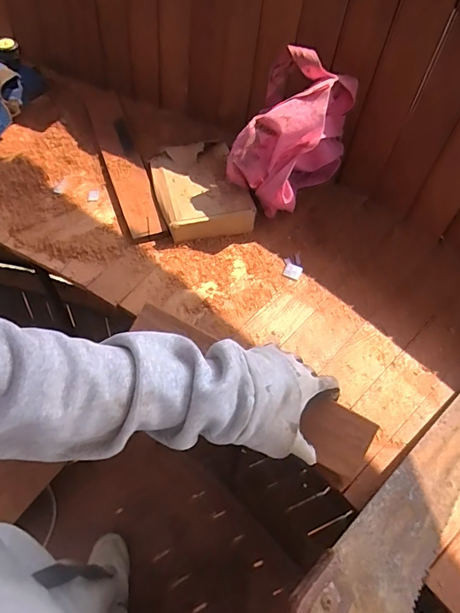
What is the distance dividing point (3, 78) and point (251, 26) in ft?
1.369

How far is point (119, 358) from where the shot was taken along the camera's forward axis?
0.362m

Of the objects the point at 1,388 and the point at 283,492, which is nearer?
the point at 1,388

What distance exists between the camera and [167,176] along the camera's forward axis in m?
0.680

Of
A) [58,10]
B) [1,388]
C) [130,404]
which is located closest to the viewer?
[1,388]

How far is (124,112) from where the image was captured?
2.609 ft

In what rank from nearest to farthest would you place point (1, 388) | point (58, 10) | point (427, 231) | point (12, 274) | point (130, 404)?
point (1, 388)
point (130, 404)
point (427, 231)
point (58, 10)
point (12, 274)

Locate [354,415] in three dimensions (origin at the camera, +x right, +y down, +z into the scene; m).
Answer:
(0.130, 0.114, 0.448)

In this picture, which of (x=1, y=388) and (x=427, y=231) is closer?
(x=1, y=388)

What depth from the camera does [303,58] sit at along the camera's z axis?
577 mm

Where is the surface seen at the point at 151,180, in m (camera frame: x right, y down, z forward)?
(-0.127, -0.203, 0.689)

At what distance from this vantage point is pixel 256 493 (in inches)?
47.15

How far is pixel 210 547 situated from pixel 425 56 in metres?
1.163

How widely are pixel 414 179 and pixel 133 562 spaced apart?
1112mm

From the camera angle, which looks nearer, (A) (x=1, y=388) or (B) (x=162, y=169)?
(A) (x=1, y=388)

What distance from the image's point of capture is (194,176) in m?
0.688

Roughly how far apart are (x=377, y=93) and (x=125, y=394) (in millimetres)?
573

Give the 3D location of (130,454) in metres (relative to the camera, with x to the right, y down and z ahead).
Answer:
(-0.288, 0.429, 1.236)

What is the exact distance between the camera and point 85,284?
0.584 meters

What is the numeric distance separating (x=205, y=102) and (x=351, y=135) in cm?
27.4

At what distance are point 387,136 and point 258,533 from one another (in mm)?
1003

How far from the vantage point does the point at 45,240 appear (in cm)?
62.4

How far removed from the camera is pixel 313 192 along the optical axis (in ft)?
2.381
